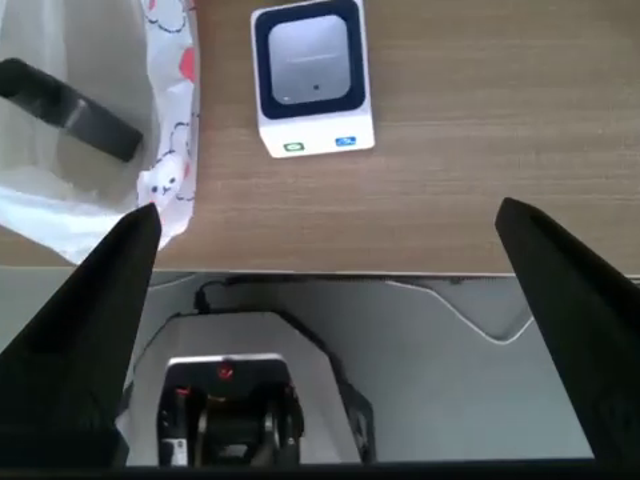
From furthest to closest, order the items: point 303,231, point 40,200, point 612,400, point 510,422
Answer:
1. point 510,422
2. point 303,231
3. point 40,200
4. point 612,400

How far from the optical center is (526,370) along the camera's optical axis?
1.05m

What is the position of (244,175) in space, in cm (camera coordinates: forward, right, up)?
(40.0, -7.0, 6.0)

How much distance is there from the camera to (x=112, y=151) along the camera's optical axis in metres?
0.40

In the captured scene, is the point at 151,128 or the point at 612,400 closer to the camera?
the point at 612,400

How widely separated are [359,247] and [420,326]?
2.504 ft

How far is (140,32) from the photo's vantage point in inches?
16.02

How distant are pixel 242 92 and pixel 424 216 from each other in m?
0.21

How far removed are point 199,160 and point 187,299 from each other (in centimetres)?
78.5

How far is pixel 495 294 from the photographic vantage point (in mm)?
1074

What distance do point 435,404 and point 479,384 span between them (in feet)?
0.37

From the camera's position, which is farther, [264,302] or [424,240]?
[264,302]

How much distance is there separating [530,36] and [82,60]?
0.42m

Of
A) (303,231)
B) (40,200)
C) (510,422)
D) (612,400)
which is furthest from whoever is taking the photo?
(510,422)

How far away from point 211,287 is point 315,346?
0.39 metres

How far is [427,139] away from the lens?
0.39m

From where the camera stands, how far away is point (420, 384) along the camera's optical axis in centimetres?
107.2

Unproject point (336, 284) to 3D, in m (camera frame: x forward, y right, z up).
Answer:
(1.118, 0.041, -0.113)

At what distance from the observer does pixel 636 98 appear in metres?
0.37

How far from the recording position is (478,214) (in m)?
0.38

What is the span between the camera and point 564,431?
1.03 metres

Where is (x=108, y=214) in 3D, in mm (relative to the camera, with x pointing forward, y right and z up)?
(317, -159, 20)
